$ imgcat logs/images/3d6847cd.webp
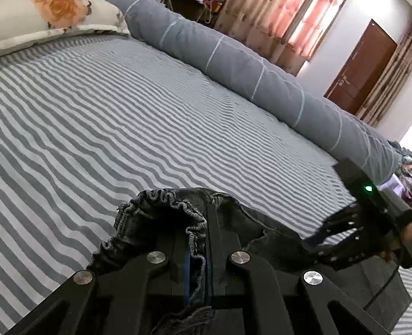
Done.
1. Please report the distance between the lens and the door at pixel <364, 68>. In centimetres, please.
272.8
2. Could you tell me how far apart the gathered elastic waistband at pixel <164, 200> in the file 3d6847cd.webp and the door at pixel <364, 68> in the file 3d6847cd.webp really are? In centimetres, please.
384.0
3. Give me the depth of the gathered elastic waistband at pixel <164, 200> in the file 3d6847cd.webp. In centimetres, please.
10.5
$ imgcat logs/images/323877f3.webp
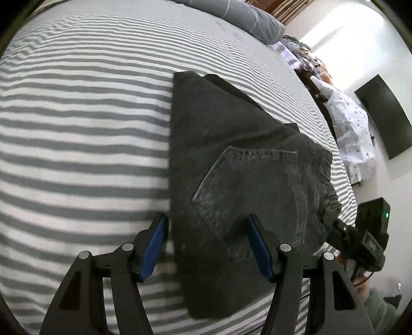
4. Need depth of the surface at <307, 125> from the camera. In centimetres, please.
37.0
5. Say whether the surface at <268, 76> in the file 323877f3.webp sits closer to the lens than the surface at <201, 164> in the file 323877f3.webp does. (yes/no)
No
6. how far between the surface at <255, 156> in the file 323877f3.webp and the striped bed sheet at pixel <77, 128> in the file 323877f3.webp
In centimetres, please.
17.0
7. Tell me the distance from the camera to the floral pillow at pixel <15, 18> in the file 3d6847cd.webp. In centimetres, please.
24.9
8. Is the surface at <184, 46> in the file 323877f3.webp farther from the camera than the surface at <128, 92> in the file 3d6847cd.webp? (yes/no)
No
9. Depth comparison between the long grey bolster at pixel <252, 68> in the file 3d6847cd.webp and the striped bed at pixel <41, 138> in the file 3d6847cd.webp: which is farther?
long grey bolster
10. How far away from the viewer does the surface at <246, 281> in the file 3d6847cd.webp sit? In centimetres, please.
7.2
